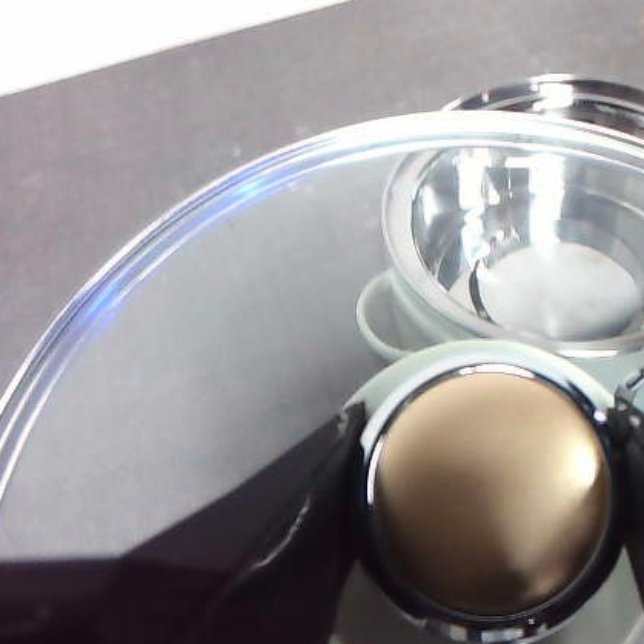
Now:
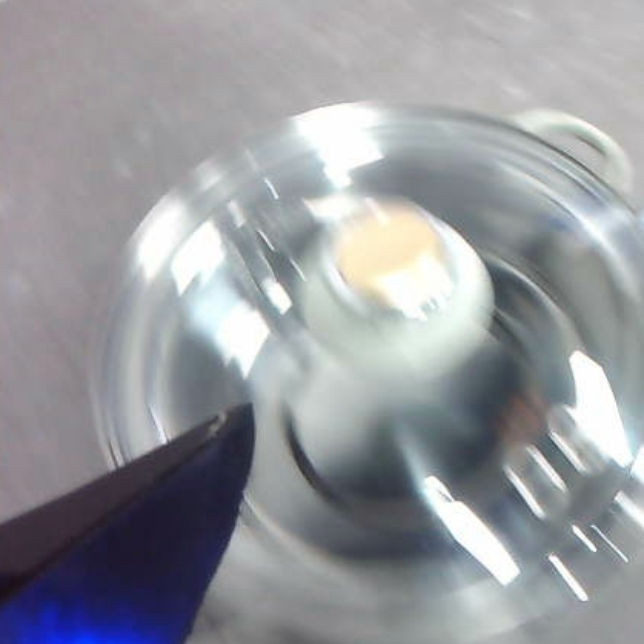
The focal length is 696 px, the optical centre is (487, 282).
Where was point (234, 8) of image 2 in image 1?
[476, 31]
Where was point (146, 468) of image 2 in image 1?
on the gripper
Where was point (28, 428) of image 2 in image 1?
[293, 265]
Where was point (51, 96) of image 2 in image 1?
[342, 70]
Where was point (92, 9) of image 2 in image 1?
[378, 21]
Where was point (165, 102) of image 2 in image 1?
[417, 85]
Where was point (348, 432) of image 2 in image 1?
[509, 297]
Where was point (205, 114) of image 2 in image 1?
[443, 96]
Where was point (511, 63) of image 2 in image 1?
out of view
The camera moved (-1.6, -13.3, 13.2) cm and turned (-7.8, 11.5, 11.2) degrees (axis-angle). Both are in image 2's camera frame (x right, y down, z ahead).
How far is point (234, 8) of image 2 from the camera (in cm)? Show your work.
In image 1: (476, 31)
Lens distortion: small
Corrected for the turn = (476, 31) rotated by (7.8, -11.5, -11.2) degrees = (266, -70)
Shift in y = -70 - 8 = -78 px
Pixels from centre = -70 - 282 = -352 px
Depth = (focal length * move down - pixels from centre * move ahead) / shift = (696 * (-13.3) - (-352) * 13.2) / (-78) = (-9256.8 - (-4646.4)) / (-78) = -4610.4 / (-78) = 59.1 cm
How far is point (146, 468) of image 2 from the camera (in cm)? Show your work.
In image 1: it moves with the camera, so can't triangulate
Depth by eye: about 10.2 cm
